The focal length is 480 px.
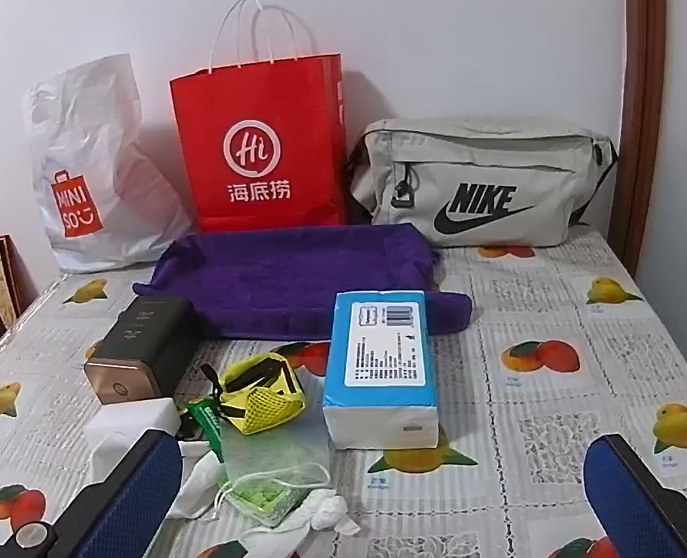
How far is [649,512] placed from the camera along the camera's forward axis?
2.68 inches

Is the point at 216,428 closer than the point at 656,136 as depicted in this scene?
Yes

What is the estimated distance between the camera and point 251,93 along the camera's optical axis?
60.9 centimetres

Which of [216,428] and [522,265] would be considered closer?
[216,428]

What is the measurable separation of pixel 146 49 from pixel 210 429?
65.0cm

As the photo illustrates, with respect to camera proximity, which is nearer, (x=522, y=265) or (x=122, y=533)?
(x=122, y=533)

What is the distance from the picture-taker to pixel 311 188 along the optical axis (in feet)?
2.196

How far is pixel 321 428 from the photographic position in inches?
14.95

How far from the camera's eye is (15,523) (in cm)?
31.2

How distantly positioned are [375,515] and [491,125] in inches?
21.56

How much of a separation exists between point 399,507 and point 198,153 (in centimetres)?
55.5

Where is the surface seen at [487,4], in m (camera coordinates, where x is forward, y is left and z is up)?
(0.628, -0.215, 0.433)

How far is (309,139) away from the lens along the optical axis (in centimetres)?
63.5

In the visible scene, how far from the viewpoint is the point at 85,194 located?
61.1cm

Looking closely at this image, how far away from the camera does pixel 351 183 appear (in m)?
0.709

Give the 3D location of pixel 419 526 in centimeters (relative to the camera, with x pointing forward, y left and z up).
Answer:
(30.7, -5.3, -17.9)

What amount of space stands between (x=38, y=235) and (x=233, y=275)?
0.577 m

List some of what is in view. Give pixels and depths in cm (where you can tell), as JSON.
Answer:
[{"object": "yellow mesh pouch", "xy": [265, 390]}, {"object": "blue tissue pack", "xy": [382, 356], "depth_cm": 39.3}, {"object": "dark tin box", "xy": [141, 344], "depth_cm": 43.2}, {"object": "folded purple towel", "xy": [296, 281], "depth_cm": 61.7}]
